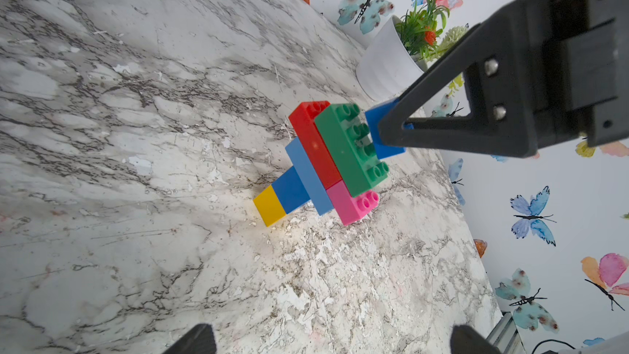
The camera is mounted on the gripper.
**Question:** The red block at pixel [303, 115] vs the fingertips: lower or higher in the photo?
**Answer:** Higher

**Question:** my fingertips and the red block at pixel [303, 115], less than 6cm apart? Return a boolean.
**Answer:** False

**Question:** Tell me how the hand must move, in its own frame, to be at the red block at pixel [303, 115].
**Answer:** 1.8cm left / 5.8cm up / 11.1cm forward

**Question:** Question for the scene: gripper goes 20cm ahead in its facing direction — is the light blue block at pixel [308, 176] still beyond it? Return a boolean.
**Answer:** False

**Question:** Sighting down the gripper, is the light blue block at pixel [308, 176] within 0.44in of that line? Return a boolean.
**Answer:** False

